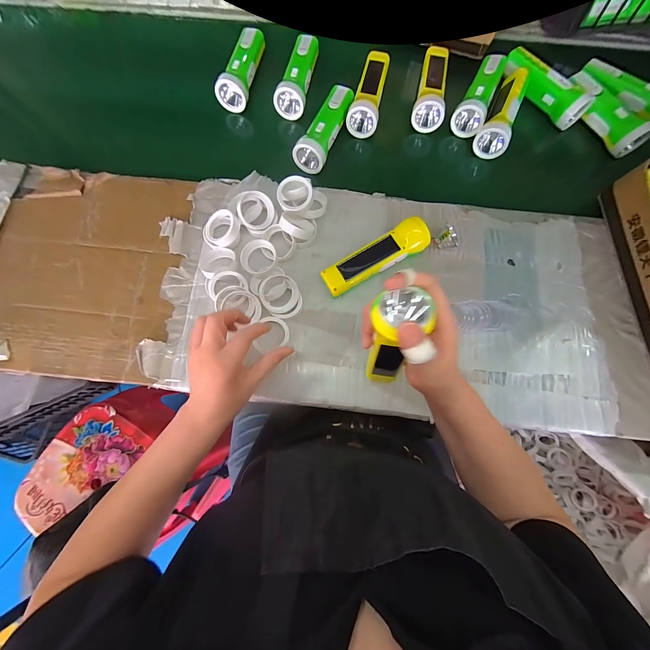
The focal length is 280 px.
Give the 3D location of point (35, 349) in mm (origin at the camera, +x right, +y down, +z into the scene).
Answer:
(-407, 35, 393)

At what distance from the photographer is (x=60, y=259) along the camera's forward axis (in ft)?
1.38

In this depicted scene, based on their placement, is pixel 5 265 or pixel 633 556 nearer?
pixel 5 265

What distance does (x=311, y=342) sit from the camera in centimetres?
40.1

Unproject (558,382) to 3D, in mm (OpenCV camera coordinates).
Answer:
(317, 79, 379)

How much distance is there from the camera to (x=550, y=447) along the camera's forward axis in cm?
75.8

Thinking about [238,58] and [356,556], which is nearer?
[356,556]

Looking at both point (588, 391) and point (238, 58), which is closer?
point (588, 391)

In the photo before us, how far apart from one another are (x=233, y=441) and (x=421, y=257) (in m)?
0.48

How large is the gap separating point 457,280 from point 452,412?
0.692 ft

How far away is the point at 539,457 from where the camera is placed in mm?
764

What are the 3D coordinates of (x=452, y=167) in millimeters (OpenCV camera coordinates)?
(227, -281, 498)

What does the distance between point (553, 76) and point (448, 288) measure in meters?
0.36

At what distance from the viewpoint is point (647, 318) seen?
0.37 m

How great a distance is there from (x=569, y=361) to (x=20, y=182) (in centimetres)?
86.3

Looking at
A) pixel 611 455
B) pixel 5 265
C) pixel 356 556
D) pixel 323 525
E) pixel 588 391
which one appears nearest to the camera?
pixel 356 556

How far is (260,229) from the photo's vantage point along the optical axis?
1.395 feet

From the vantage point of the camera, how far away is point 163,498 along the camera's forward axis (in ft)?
0.98

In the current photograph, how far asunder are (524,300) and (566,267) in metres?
0.08

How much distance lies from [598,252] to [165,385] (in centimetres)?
65.1

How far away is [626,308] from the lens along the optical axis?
395 mm

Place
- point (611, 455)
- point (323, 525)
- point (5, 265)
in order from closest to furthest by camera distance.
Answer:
point (323, 525) < point (5, 265) < point (611, 455)

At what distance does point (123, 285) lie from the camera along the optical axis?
1.366ft
